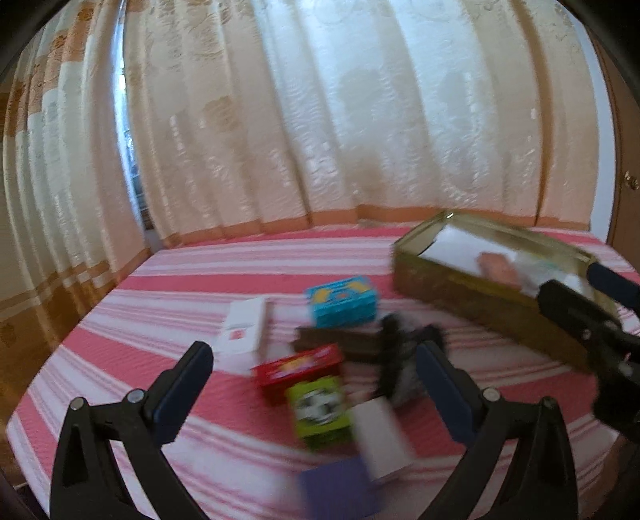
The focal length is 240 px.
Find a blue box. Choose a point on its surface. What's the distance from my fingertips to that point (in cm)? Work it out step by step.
Where the fingertips would meet: at (312, 337), depth ≈ 13.1 cm
Blue box: at (343, 300), depth ≈ 22.1 cm
Forward = object depth − fingertip depth = 22.1 − 13.1 = 9.0 cm
Right of the fingertips ≈ 2.9 cm
Down from the fingertips ≈ -1.0 cm
Distance = √(forward² + right² + down²) = √(9.0² + 2.9² + (-1.0)²) = 9.5 cm
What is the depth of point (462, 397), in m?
0.063
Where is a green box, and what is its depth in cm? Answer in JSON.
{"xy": [320, 407], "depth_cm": 13.1}
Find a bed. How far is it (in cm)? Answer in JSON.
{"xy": [119, 332], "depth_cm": 26.1}
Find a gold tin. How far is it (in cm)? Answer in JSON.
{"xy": [492, 296], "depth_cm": 17.6}
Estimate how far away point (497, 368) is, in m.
0.152
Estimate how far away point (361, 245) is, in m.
0.388
